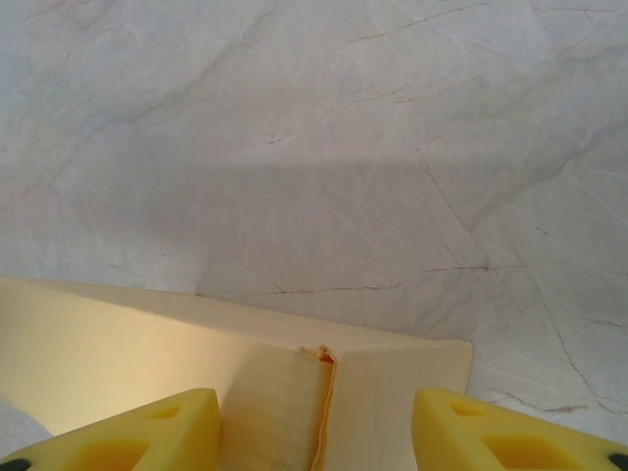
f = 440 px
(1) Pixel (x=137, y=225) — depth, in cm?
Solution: 29.0 cm
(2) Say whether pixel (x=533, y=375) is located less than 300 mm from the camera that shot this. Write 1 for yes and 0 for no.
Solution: 1
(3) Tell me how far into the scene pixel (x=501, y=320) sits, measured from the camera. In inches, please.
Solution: 6.3 in
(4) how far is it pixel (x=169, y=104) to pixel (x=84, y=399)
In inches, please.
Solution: 8.7 in
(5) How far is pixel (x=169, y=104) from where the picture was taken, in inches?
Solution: 11.5 in
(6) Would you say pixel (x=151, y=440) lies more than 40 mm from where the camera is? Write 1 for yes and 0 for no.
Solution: 1
